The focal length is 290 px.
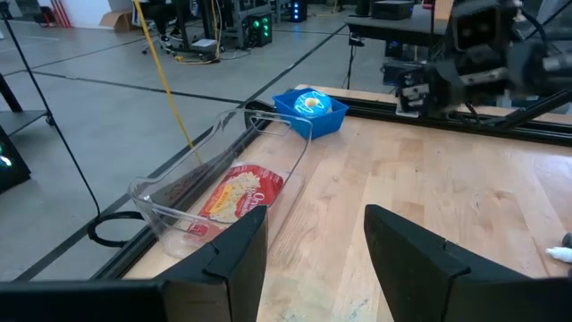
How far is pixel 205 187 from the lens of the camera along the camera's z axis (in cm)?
48.4

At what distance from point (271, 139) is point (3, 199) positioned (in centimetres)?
203.5

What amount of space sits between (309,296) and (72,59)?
17.571 ft

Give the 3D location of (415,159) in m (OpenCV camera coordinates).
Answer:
(0.243, -0.008, 0.553)

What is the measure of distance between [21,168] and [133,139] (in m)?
0.712

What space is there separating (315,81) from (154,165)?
1.975 m

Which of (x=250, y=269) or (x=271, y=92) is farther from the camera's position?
(x=271, y=92)

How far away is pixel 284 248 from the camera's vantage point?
15.19 inches

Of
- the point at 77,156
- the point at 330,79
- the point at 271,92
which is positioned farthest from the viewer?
the point at 330,79

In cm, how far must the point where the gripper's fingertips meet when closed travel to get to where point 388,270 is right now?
3.3

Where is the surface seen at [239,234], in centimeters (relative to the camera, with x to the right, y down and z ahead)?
(-1.3, 1.9, 7.9)

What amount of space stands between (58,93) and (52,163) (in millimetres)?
1596

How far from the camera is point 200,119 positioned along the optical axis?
258.9cm

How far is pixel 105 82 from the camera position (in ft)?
11.279

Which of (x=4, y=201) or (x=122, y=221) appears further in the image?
(x=4, y=201)

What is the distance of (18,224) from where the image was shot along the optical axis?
1552mm

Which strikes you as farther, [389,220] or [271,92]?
[271,92]

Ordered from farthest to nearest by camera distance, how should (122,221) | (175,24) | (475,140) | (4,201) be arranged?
(175,24) → (4,201) → (122,221) → (475,140)

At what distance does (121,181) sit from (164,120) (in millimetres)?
889

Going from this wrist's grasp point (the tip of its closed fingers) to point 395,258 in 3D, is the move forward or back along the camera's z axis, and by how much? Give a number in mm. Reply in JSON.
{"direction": "back", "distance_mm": 29}

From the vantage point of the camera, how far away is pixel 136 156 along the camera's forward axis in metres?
2.108

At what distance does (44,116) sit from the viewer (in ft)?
8.775

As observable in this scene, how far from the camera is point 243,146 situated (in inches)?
23.42

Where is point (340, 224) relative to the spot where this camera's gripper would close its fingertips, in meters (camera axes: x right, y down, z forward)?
(0.066, 0.068, 0.311)

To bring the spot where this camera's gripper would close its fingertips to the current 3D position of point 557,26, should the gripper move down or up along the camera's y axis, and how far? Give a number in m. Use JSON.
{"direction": "up", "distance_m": 0.164}

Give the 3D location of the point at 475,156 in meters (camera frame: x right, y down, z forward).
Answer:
(0.362, -0.015, 0.557)

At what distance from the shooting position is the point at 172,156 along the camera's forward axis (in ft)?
6.852
